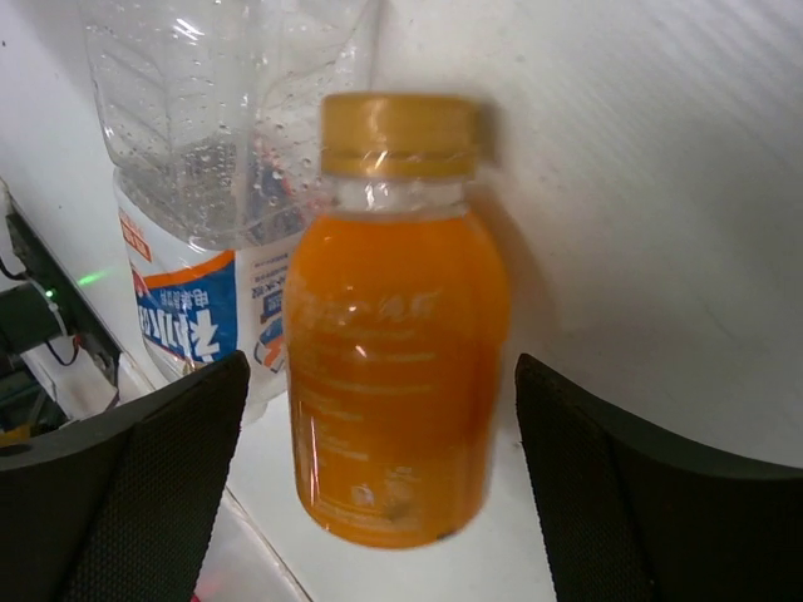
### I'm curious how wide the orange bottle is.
5.8cm.

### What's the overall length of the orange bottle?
11.4cm.

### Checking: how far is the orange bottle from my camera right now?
11.3cm.

